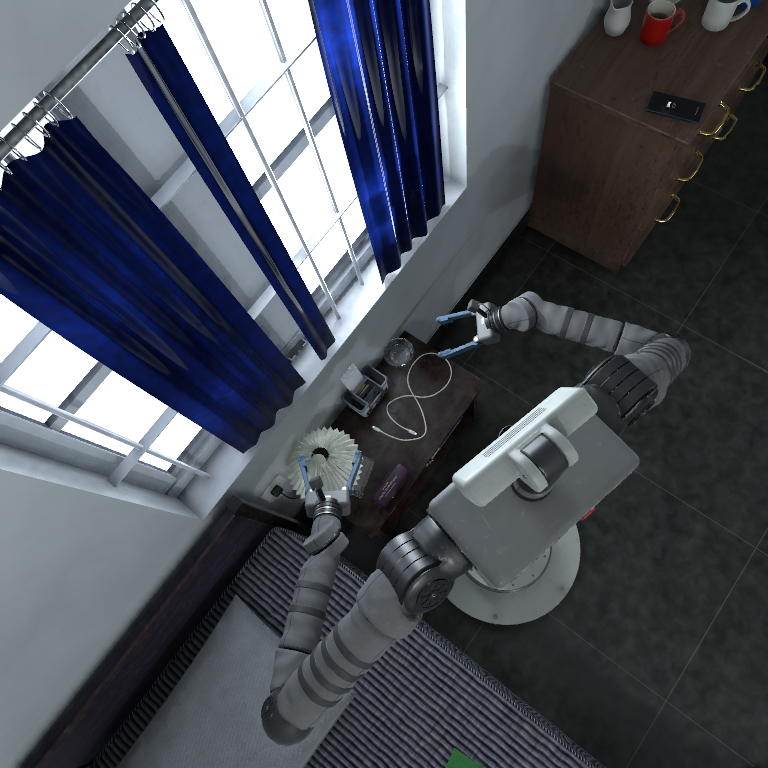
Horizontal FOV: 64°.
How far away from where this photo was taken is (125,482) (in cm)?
138.2

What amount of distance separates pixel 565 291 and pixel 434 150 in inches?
45.74

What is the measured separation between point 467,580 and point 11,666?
1.39m

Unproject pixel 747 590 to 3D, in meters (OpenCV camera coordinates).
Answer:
(1.224, 0.695, 2.060)

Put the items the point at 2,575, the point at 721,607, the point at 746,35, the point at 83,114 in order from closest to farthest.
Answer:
the point at 83,114 → the point at 2,575 → the point at 746,35 → the point at 721,607

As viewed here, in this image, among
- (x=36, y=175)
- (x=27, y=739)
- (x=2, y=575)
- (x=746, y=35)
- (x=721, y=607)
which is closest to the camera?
(x=36, y=175)

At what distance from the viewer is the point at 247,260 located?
1.30 m

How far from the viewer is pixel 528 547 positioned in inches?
37.81

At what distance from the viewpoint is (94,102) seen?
81.9 cm

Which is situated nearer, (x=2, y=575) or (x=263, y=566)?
(x=2, y=575)

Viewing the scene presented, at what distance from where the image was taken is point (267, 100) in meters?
1.12

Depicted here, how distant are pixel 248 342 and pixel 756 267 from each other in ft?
6.89

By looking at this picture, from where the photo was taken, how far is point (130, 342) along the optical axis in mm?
1015

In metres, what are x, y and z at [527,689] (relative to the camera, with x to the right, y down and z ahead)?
(0.482, 1.026, 2.054)

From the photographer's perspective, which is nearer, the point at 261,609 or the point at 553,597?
the point at 261,609

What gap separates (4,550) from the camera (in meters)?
1.02

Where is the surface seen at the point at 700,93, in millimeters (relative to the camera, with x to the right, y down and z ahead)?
(913, -838, 1765)

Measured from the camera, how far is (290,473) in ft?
5.87

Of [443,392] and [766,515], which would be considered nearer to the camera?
[443,392]

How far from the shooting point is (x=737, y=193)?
2.52 metres

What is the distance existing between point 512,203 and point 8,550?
192.6 centimetres

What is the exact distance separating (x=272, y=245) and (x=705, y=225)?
6.695 ft

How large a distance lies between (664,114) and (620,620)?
5.284 ft
